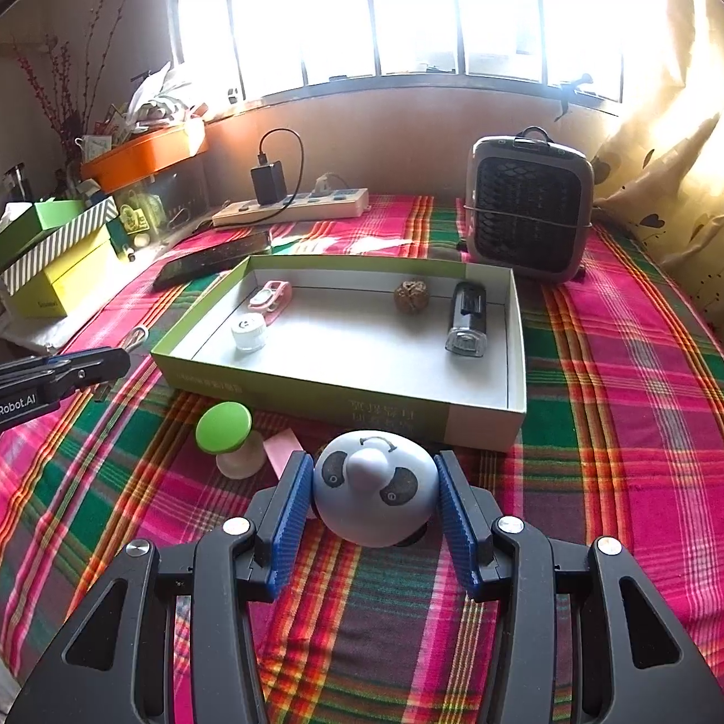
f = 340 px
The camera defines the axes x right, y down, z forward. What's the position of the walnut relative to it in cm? (3.3, -5.6, 25.0)
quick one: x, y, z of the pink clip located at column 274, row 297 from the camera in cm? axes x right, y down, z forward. (-7.9, -6.3, 27.2)
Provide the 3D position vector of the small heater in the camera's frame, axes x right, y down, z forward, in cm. (13.7, -15.6, 23.7)
